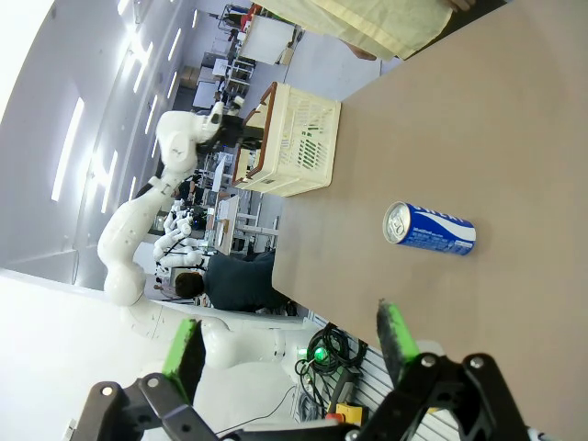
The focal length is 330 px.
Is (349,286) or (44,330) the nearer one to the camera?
(349,286)

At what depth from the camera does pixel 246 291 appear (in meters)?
1.852

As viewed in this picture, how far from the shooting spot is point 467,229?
0.416 m

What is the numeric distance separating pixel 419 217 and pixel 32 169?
9.348 ft

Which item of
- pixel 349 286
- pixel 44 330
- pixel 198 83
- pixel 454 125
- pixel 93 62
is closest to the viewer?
pixel 454 125

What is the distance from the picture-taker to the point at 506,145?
1.264 feet

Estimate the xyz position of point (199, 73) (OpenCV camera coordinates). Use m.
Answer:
(-1.536, -2.484, 4.832)

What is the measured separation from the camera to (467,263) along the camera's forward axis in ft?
1.410

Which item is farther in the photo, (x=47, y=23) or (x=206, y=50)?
(x=206, y=50)

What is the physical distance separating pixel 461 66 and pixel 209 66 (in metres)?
5.317

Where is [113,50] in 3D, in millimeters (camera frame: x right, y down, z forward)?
(-2038, -1984, 2967)

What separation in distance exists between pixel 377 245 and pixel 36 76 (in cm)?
260.6

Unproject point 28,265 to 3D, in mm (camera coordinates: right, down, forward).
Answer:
(-2279, 332, 2181)

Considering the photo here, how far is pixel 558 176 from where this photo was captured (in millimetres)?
305

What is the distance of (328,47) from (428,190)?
3.398 meters

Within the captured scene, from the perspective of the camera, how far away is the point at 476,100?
44.2 cm

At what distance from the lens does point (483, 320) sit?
382 mm

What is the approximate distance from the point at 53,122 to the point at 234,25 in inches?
152.29

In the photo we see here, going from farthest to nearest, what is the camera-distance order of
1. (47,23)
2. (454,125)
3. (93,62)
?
(93,62), (47,23), (454,125)

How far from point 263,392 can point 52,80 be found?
2762mm

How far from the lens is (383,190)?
0.660 meters

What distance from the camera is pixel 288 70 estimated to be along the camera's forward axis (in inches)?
188.35

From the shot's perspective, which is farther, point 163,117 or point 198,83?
point 198,83
